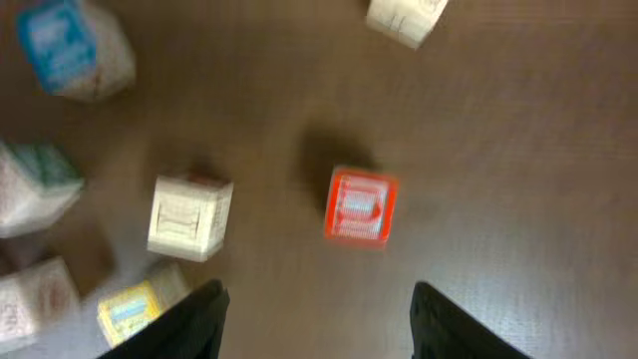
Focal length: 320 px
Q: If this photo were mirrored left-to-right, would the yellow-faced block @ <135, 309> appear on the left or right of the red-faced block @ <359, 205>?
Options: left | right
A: right
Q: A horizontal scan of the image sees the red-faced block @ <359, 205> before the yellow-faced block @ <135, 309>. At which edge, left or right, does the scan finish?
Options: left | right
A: left
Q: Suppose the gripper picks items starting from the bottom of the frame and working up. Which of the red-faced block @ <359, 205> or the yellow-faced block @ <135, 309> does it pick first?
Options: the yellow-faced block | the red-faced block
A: the yellow-faced block
